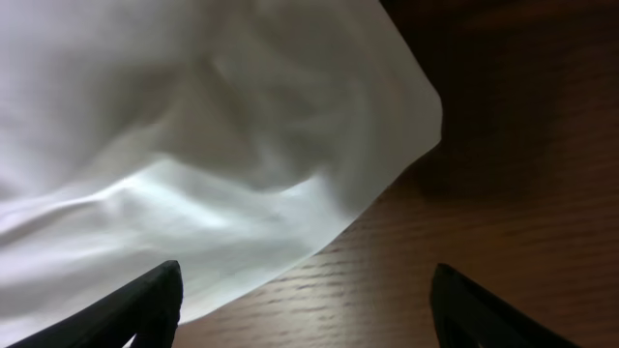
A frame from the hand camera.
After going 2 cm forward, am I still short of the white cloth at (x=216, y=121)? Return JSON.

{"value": true}

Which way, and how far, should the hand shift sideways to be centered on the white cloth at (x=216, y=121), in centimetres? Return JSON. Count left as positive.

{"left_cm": 3.2}

